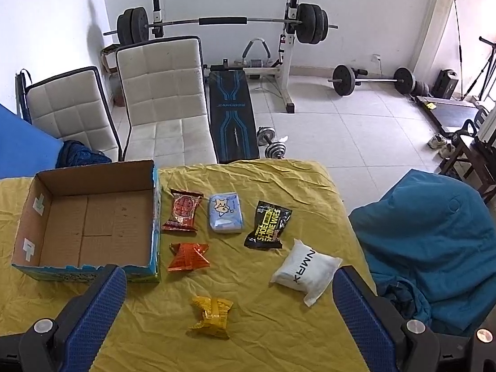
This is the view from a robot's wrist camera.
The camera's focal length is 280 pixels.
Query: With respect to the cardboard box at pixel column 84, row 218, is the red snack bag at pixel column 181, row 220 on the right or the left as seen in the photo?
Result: Right.
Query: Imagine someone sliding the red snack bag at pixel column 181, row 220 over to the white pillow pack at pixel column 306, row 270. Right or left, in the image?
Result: Right.
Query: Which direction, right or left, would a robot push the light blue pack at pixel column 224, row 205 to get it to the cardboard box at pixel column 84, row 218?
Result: Left.
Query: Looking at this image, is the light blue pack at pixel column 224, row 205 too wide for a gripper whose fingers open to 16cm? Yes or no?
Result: No.
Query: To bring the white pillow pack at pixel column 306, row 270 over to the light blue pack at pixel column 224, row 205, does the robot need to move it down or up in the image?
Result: Up.
